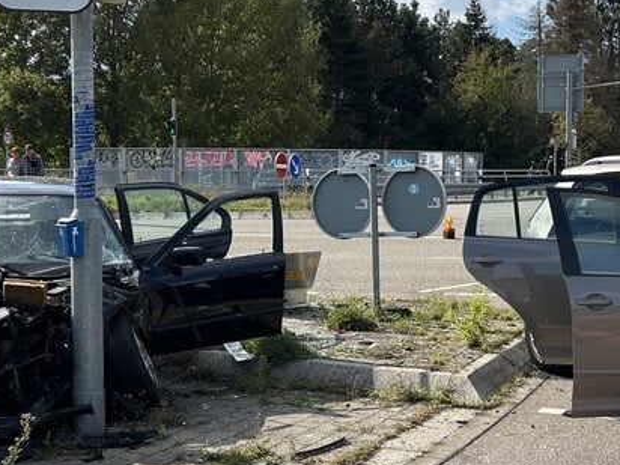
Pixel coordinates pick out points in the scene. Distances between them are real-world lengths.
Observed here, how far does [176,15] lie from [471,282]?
43.9 metres

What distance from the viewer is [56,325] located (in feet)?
20.3

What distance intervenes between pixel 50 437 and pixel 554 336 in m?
3.55

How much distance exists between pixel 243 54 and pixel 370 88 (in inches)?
890

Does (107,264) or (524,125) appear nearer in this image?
(107,264)

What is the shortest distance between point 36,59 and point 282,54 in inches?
574

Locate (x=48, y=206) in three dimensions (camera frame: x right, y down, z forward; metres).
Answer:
(-1.91, -0.19, 7.52)

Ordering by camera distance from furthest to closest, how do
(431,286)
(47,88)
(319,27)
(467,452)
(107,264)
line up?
(319,27) > (47,88) > (431,286) > (107,264) > (467,452)

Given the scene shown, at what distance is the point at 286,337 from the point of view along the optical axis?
8257 millimetres

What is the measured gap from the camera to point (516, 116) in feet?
236

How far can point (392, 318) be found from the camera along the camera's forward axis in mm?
9589

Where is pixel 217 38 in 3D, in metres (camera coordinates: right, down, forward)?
(-5.10, -11.00, 56.19)

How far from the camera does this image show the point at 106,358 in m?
6.57

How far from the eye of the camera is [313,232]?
2237cm

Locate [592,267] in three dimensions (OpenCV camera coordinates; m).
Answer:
(1.74, 0.21, 5.76)

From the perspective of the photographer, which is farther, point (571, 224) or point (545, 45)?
point (545, 45)

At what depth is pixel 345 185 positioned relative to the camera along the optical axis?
949 centimetres

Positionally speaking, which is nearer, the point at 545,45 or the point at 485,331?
the point at 485,331

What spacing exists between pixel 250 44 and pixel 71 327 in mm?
52378

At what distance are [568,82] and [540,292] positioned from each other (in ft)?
36.8

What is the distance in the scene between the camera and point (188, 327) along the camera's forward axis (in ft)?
24.1

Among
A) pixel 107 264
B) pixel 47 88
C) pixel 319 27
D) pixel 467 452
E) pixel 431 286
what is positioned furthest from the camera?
pixel 319 27

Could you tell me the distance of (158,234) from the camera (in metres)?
8.93
